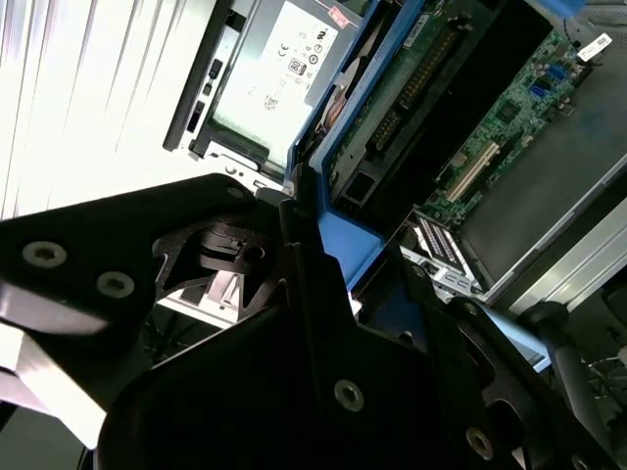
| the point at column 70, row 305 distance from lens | 6.2 cm. |
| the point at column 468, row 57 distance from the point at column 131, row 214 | 9.8 cm. |
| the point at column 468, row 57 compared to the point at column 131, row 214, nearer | The point at column 131, row 214. |
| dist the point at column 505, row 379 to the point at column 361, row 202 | 6.7 cm. |
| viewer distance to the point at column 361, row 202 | 13.2 cm. |
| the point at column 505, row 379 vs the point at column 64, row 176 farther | The point at column 64, row 176. |
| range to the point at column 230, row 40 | 27.2 cm. |
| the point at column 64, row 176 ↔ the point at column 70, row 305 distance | 54.0 cm. |
